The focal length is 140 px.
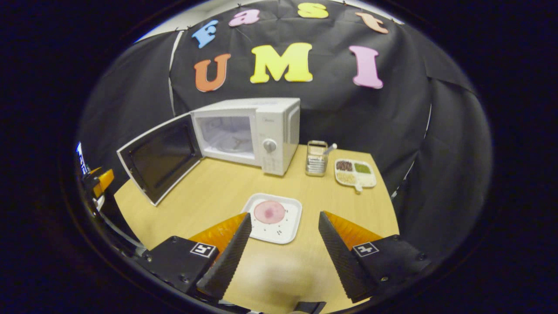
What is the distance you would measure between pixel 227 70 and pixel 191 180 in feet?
2.518

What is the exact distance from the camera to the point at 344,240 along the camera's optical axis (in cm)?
8.4

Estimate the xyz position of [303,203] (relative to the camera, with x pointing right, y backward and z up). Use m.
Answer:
(0.064, -0.375, -0.139)

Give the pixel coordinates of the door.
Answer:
[159,159]

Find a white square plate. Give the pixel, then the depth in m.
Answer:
(290, 231), 0.294 m

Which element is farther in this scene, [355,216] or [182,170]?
[182,170]

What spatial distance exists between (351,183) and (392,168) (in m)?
0.634

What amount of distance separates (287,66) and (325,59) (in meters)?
0.223

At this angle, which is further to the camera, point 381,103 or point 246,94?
point 246,94

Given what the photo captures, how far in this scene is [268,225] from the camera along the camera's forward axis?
1.013ft

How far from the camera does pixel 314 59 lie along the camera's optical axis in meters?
0.546

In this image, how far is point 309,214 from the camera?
1.106 ft

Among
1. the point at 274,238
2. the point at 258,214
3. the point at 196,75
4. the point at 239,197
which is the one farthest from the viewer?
the point at 196,75

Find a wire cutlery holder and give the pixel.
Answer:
[318,158]

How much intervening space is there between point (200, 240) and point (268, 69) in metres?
0.871

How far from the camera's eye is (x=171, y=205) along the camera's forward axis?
34.4 cm

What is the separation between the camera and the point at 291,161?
1.925 feet

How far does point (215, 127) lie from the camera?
0.586 metres

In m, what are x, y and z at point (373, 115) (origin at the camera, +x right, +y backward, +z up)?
(0.522, -0.612, 0.290)

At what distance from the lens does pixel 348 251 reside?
0.066 meters
